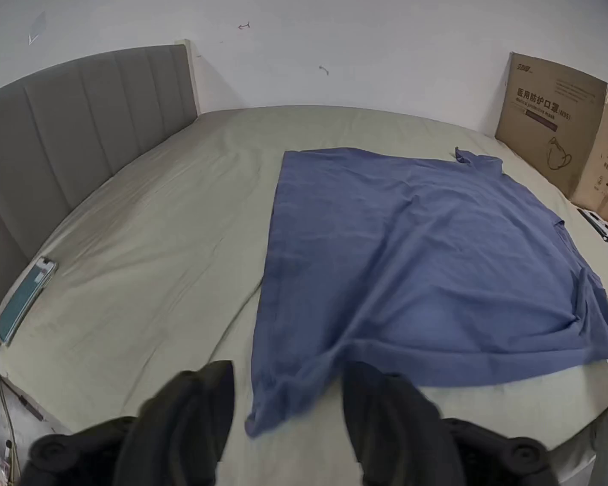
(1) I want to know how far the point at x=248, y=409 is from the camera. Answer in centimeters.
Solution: 15.1 centimeters
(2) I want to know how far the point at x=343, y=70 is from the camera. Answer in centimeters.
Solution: 87.3 centimeters
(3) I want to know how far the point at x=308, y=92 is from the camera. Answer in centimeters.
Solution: 94.7 centimeters
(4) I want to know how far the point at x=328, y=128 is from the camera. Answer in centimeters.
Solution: 66.5 centimeters
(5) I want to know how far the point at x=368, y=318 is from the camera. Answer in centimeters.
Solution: 21.0 centimeters
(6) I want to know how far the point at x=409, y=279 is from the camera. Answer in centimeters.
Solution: 24.3 centimeters
